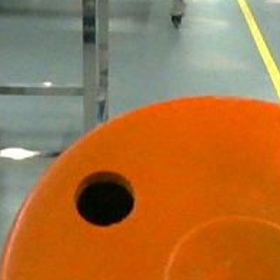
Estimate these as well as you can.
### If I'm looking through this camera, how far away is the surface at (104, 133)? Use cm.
The surface at (104, 133) sits about 8.9 centimetres away.

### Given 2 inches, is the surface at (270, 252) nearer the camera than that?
no

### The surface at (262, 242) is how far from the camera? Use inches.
3.2 inches or so.

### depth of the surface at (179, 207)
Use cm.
Looks like 8.4 centimetres.

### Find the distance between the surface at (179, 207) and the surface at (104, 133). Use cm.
Estimated: 1.6 centimetres.

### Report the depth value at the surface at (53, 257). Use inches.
The surface at (53, 257) sits about 3.1 inches away.

